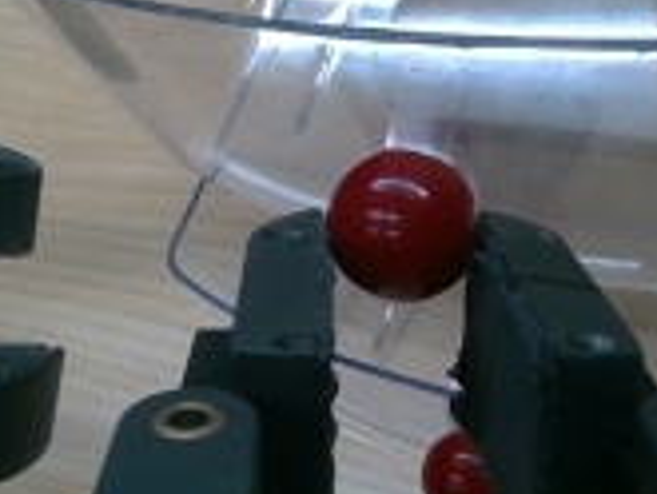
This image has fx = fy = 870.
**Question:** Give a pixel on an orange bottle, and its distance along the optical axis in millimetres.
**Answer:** I can't see the orange bottle here.

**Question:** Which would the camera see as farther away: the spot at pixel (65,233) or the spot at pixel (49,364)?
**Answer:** the spot at pixel (65,233)

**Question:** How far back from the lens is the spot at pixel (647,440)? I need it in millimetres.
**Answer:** 69 millimetres

